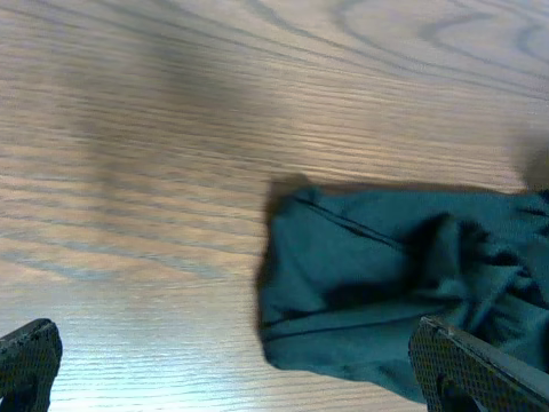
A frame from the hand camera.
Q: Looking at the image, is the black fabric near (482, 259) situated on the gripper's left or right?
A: Right
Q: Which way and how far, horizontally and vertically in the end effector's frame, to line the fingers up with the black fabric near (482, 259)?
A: Right 217 mm and down 114 mm
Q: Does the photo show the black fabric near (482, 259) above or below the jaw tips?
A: Above
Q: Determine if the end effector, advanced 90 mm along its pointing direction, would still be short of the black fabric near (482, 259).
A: Yes
